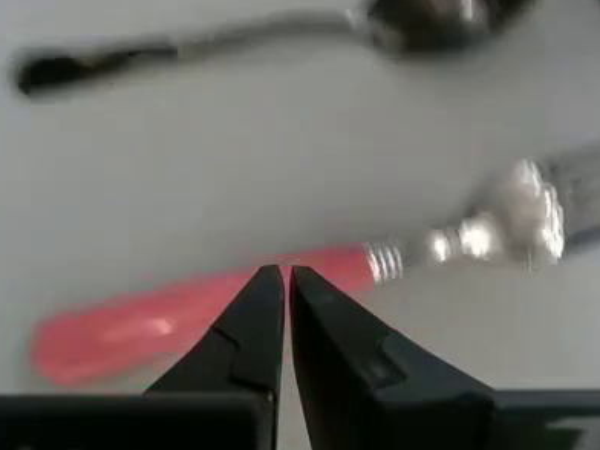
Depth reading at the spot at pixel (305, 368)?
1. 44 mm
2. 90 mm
2
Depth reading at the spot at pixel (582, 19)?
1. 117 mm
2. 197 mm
2
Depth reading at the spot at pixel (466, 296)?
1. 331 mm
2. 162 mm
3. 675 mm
2
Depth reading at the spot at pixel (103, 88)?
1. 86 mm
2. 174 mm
2
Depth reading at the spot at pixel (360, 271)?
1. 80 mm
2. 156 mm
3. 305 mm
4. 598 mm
2
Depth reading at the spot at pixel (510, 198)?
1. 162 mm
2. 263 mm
1
